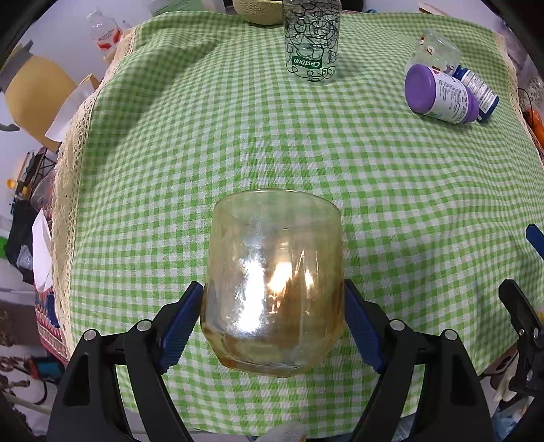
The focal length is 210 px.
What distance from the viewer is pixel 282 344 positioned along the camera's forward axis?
0.076m

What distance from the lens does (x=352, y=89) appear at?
19.6cm

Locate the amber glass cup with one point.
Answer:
[274, 282]

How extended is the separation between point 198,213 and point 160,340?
5.07 inches

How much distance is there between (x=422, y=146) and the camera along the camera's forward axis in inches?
6.56

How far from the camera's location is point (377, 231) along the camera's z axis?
0.503 feet

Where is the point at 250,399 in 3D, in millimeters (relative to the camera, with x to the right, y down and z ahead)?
(-16, 140, 129)

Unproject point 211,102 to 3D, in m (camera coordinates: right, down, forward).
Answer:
(-0.071, -0.156, 0.217)

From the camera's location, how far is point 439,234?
5.41 inches

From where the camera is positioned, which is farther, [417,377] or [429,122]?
[429,122]

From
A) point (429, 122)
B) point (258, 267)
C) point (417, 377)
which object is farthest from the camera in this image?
point (429, 122)

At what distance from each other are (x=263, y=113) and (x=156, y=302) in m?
0.215

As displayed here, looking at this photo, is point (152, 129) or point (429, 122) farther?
point (152, 129)

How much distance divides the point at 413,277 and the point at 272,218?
130 mm

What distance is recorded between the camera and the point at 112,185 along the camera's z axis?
20.9 cm

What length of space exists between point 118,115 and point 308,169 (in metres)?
0.274

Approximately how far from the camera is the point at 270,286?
0.080 meters

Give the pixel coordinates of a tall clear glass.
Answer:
(311,41)

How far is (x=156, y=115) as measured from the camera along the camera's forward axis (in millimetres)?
231
